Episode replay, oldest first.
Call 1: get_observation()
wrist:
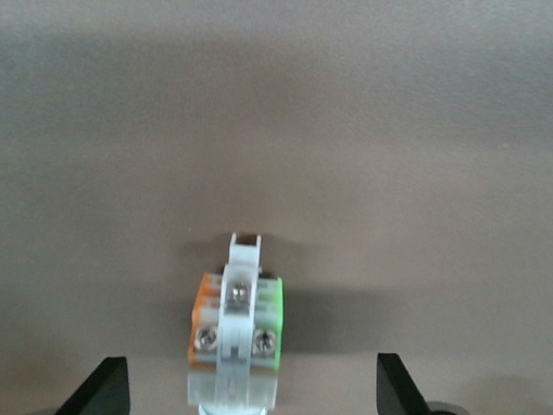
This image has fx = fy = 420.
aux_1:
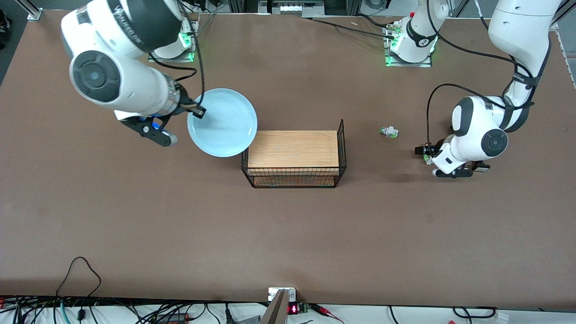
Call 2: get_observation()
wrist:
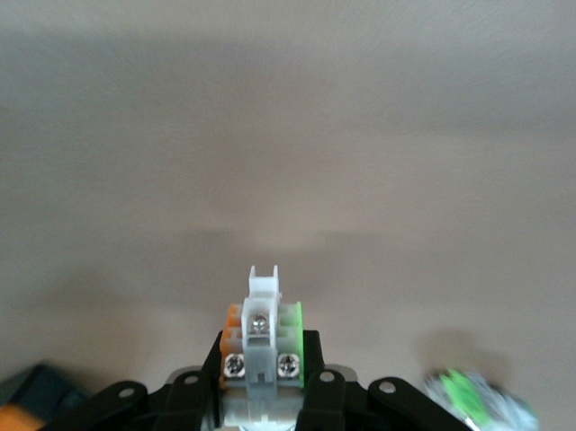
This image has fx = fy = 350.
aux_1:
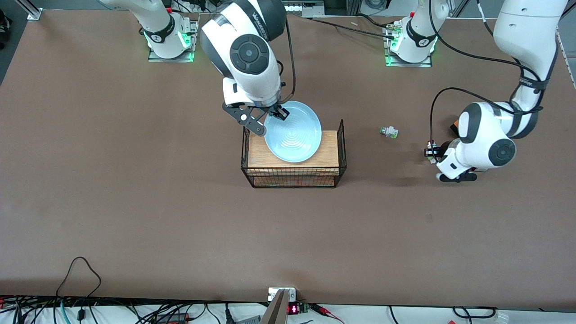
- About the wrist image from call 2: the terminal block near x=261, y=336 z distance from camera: 12 cm
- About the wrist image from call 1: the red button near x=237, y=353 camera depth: 13 cm
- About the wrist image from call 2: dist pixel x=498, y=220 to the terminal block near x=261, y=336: 14 cm
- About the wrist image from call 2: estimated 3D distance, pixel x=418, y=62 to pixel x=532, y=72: 5 cm
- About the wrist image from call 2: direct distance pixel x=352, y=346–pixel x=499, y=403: 10 cm
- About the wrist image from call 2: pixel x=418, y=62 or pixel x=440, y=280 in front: pixel x=418, y=62
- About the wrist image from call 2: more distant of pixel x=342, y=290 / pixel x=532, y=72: pixel x=342, y=290
